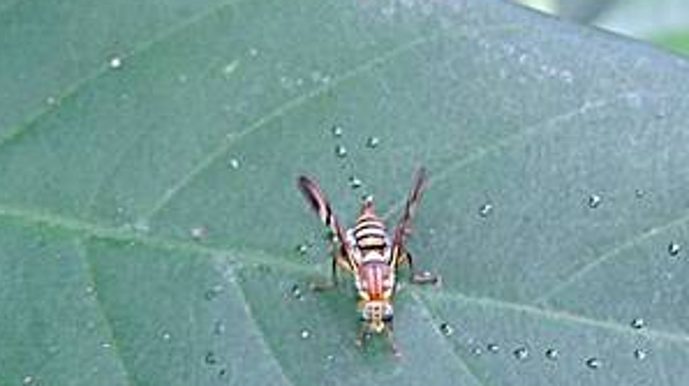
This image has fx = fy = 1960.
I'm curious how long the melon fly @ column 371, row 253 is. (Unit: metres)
0.012 m
